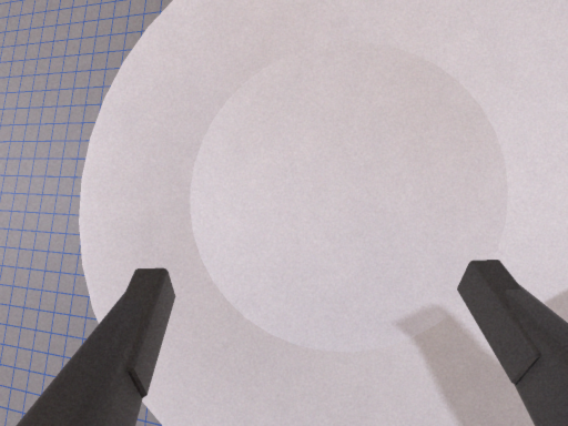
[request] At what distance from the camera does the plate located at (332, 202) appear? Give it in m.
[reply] 0.132m.
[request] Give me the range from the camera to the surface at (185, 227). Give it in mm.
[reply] 146mm.
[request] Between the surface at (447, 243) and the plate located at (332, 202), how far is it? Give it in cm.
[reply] 4.5cm.
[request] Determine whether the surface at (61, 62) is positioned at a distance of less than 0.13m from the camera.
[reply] No.
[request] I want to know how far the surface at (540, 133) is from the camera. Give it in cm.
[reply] 11.3cm.
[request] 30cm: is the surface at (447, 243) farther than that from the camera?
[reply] No.
